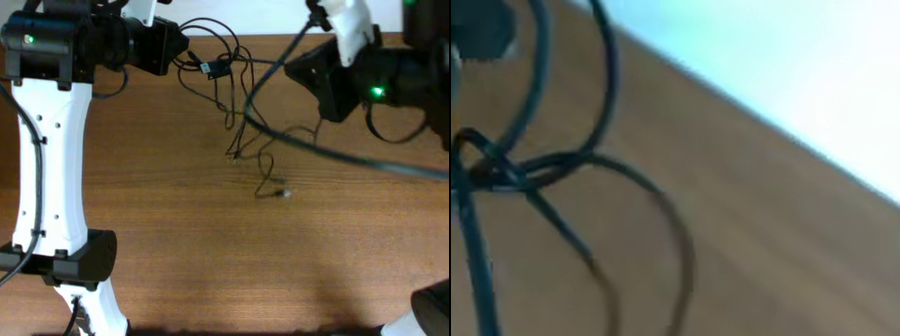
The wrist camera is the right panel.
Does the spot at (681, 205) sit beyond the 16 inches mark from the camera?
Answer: yes
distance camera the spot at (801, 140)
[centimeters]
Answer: Roughly 72.2 centimeters.
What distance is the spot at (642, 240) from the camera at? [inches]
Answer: Maybe 25.2 inches.
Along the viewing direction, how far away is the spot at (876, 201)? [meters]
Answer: The depth is 0.682 meters.
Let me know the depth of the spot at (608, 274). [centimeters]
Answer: The depth is 61.8 centimeters.
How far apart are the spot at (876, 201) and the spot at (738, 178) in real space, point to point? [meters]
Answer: Just about 0.124 meters.
